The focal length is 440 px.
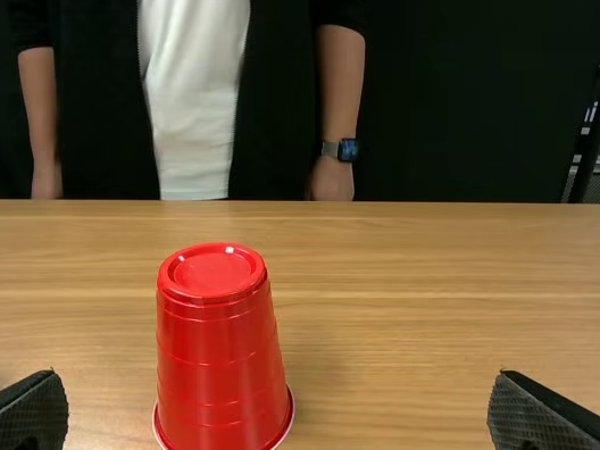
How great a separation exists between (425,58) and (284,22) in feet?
1.13

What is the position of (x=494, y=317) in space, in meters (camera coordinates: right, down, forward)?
(0.175, 0.084, 0.403)

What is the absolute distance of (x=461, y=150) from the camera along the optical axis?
0.92 m

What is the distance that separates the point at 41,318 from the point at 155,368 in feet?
0.44

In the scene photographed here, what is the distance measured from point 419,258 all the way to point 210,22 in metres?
0.41

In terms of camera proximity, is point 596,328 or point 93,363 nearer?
point 93,363

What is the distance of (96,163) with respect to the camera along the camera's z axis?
0.64 m

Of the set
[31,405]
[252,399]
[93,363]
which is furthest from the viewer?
[93,363]

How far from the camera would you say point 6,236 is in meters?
0.52

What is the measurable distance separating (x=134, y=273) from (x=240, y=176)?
0.26 metres

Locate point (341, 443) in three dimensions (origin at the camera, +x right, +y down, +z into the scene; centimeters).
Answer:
(2.7, 14.0, 28.0)

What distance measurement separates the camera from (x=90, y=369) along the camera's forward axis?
330 millimetres

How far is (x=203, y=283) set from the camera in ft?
0.79

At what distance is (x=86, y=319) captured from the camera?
1.263ft

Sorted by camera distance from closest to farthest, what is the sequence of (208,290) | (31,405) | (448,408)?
(31,405)
(208,290)
(448,408)

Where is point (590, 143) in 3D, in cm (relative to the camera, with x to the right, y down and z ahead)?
(67.1, -18.8, 105.3)

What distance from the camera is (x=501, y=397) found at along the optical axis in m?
0.09

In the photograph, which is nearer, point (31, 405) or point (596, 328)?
point (31, 405)

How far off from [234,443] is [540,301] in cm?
32.1

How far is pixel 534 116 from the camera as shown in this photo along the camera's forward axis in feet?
2.99

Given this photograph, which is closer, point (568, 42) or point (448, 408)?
point (448, 408)

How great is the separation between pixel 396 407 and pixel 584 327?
0.20 m

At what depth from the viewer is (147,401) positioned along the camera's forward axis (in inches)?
11.99
